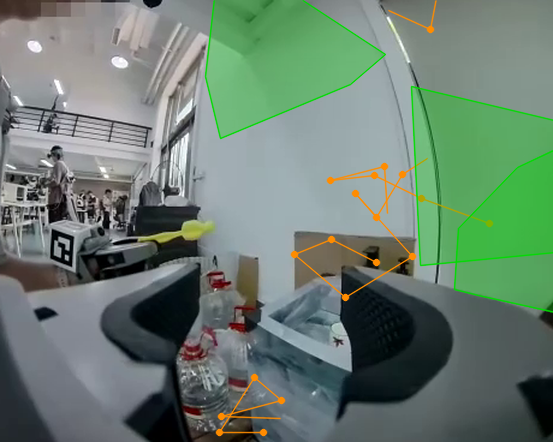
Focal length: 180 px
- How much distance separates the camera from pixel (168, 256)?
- roughly 1210 mm
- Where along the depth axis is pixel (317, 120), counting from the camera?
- roughly 937 mm
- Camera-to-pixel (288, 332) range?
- roughly 486 mm
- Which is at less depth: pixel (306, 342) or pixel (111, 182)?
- pixel (306, 342)
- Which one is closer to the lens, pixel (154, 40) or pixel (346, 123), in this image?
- pixel (346, 123)
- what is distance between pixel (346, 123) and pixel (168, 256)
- roughly 1440 mm
